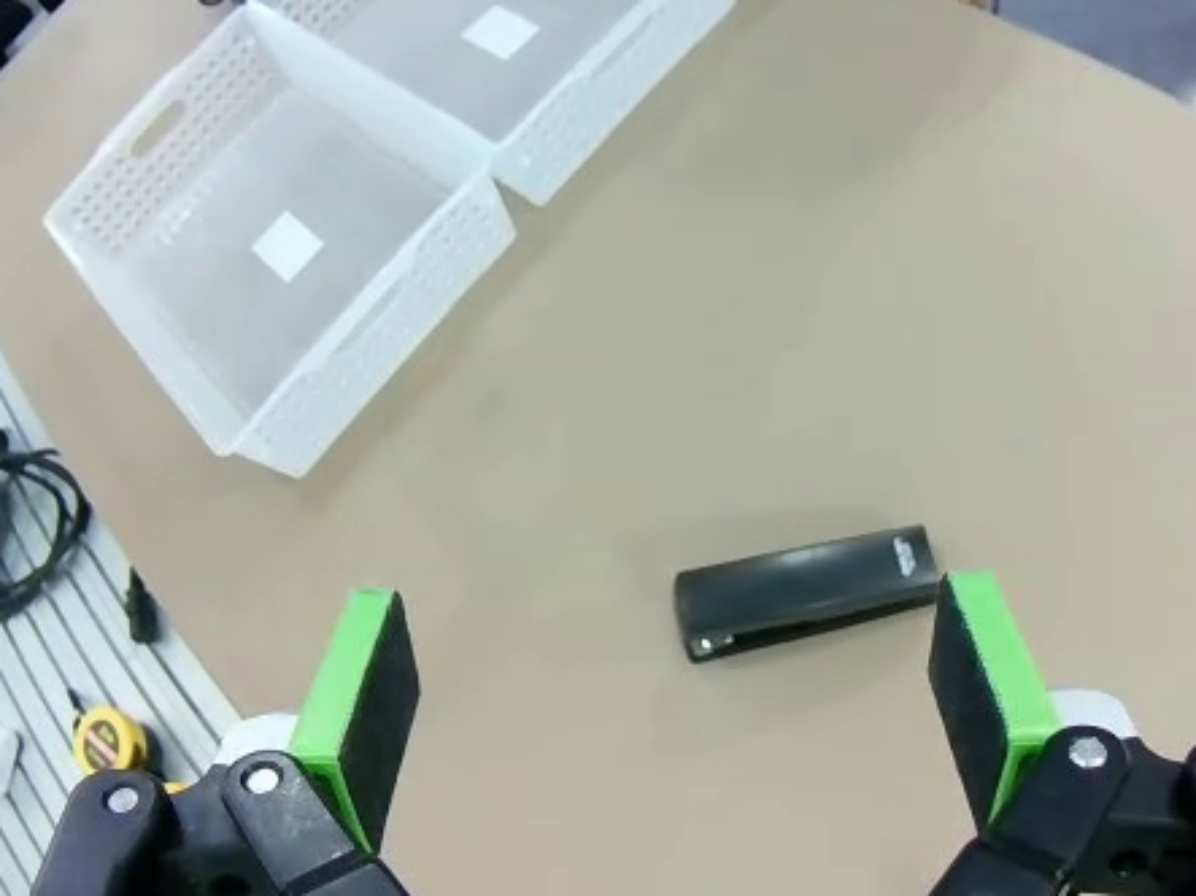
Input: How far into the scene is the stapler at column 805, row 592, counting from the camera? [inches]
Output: Close to 16 in.
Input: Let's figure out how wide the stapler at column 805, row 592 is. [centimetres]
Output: It's about 4 cm across.
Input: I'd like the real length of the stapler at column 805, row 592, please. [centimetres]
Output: 11 cm.
